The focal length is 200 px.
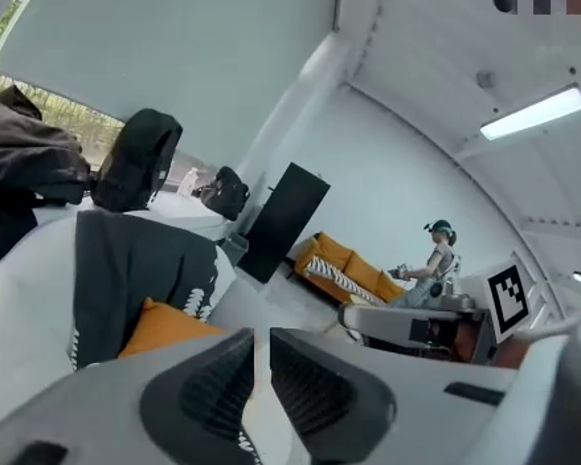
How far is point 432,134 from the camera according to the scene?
258.3 centimetres

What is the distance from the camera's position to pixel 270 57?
1115mm

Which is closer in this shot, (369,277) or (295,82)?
(295,82)

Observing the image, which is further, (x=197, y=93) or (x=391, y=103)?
(x=391, y=103)

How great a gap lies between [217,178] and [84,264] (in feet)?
4.080

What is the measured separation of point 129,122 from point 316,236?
2.500m

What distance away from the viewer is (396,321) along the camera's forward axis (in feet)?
0.527

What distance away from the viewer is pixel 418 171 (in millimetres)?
2717

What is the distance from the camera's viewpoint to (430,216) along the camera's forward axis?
275.6 cm

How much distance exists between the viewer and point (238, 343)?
9.0cm

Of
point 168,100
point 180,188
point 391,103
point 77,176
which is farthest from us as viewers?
point 391,103

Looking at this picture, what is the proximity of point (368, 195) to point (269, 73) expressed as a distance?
2.076 metres

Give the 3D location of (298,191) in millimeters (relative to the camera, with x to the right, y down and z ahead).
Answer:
(72, -354, 1714)

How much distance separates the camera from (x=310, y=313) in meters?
1.974

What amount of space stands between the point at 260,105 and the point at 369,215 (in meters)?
2.067

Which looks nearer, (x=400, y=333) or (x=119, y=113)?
(x=400, y=333)

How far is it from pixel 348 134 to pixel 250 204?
1828 mm

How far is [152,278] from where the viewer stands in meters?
0.467

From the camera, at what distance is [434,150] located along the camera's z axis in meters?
2.679

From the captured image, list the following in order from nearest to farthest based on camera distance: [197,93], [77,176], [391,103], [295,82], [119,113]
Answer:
[77,176], [119,113], [197,93], [295,82], [391,103]

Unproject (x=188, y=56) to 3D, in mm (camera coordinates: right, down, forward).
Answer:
(-383, -719, 580)

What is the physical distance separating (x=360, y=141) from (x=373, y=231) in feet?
4.266

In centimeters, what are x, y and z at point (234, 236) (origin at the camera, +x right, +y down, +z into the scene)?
(-45.7, 3.3, 160.5)
